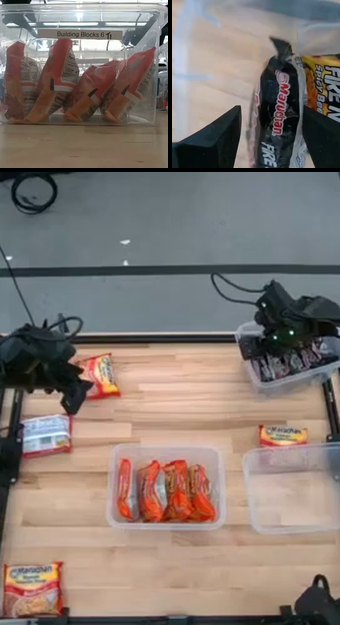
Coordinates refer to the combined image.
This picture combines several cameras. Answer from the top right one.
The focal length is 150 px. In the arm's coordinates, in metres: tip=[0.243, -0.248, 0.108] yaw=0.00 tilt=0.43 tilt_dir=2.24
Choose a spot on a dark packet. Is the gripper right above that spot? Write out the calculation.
Dark packet: at (279, 112)
Where the gripper would land: (276, 106)
Error right in the image ≈ 0.003 m
Error up in the image ≈ -0.004 m
Image right, in the arm's axes = (cos(yaw), sin(yaw)) = (cos(0.00), sin(0.00)) = (1.000, 0.000)
Image up, in the arm's axes = (-sin(yaw), cos(yaw)) = (0.000, 1.000)
Move = error right × image right + error up × image up = 0.003 × (1.000, 0.000) + (-0.004) × (0.000, 1.000) = (0.003, -0.004) m
Goal = tip + move = (0.243, -0.248) + (0.003, -0.004) = (0.246, -0.252) m
Distance to move = √(0.003² + (-0.004)²) = 0.005 m
Lined up (within 0.02 m)? 0.005 < 0.02, so yes
